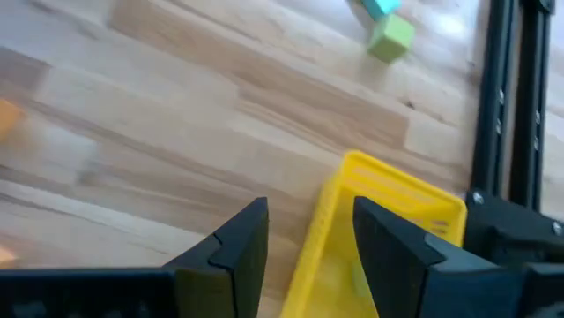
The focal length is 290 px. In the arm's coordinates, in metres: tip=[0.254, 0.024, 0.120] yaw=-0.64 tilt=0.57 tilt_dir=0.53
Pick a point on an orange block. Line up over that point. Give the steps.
Orange block: pixel (11, 111)
Spot straight below the gripper: (259, 207)
Gap right in the picture ≈ -0.179 m
Gap up in the picture ≈ 0.065 m
Picture right, in the arm's axes = (cos(yaw), sin(yaw)) = (cos(-0.64), sin(-0.64)) = (0.802, -0.597)
Picture up, in the arm's axes = (-sin(yaw), cos(yaw)) = (0.597, 0.802)
Move = gap right × picture right + gap up × picture up = -0.179 × (0.802, -0.597) + 0.065 × (0.597, 0.802) = (-0.105, 0.159) m
Target = tip + move = (0.254, 0.024) + (-0.105, 0.159) = (0.149, 0.183) m
Distance to move = √((-0.105)² + 0.159²) = 0.191 m
Lined up already (within 0.02 m)? 0.191 ≥ 0.02, so no
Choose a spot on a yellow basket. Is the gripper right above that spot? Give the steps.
Yellow basket: pixel (330, 291)
Spot straight below the gripper: (259, 207)
Gap right in the picture ≈ 0.062 m
Gap up in the picture ≈ -0.071 m
Picture right, in the arm's axes = (cos(yaw), sin(yaw)) = (cos(-0.64), sin(-0.64)) = (0.802, -0.597)
Picture up, in the arm's axes = (-sin(yaw), cos(yaw)) = (0.597, 0.802)
Move = gap right × picture right + gap up × picture up = 0.062 × (0.802, -0.597) + (-0.071) × (0.597, 0.802) = (0.007, -0.094) m
Target = tip + move = (0.254, 0.024) + (0.007, -0.094) = (0.261, -0.070) m
Distance to move = √(0.007² + (-0.094)²) = 0.094 m
Lined up (within 0.02 m)? 0.094 ≥ 0.02, so no
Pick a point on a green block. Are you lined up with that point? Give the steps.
Green block: pixel (394, 30)
Spot straight below the gripper: (259, 207)
Gap right in the picture ≈ 0.124 m
Gap up in the picture ≈ 0.170 m
Picture right, in the arm's axes = (cos(yaw), sin(yaw)) = (cos(-0.64), sin(-0.64)) = (0.802, -0.597)
Picture up, in the arm's axes = (-sin(yaw), cos(yaw)) = (0.597, 0.802)
Move = gap right × picture right + gap up × picture up = 0.124 × (0.802, -0.597) + 0.170 × (0.597, 0.802) = (0.201, 0.062) m
Target = tip + move = (0.254, 0.024) + (0.201, 0.062) = (0.455, 0.086) m
Distance to move = √(0.201² + 0.062²) = 0.210 m
Lined up (within 0.02 m)? 0.210 ≥ 0.02, so no
